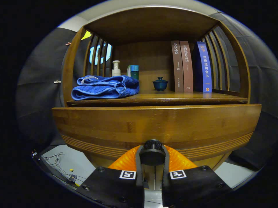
closer to viewer the point at column 191, row 74 vs the pale pump bottle at column 115, row 68 = point at column 191, row 74
closer to viewer the drawer at column 157, row 127 vs the blue book at column 205, row 67 = drawer
closer to viewer the teal box at column 133, row 71 vs the folded blue towel at column 106, row 86 = folded blue towel
closer to viewer the small dark blue lidded cup at column 160, row 84 vs the point at column 209, row 72 = point at column 209, row 72
closer to viewer the point at column 193, row 107 vs the point at column 123, row 129 = point at column 193, row 107
closer to viewer the point at column 92, row 129 vs the point at column 198, row 56 = point at column 92, row 129
